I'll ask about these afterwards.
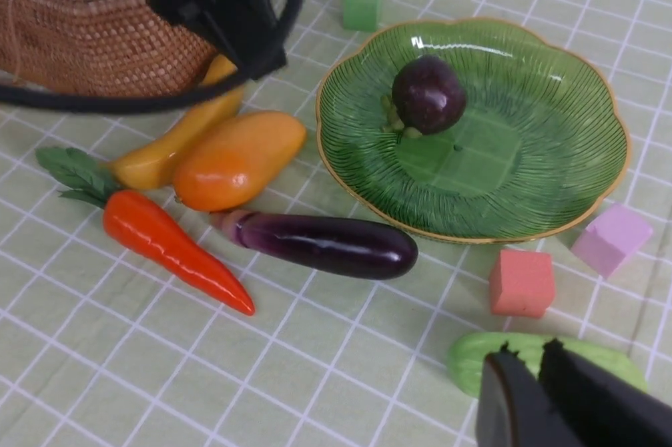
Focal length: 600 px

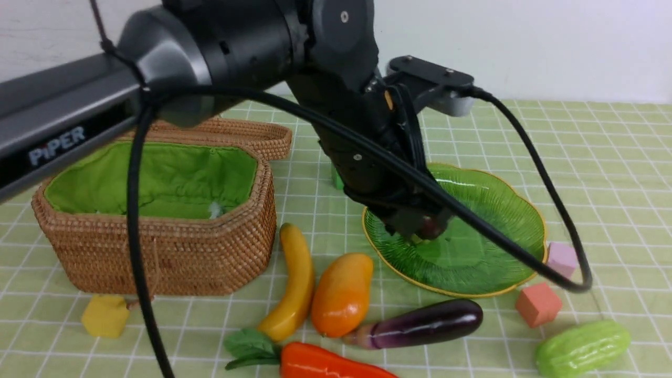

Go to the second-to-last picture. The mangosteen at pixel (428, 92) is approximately 5cm in width.
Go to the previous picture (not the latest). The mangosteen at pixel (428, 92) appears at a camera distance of 48cm.
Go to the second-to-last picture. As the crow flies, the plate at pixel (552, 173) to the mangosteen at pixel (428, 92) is 13cm.
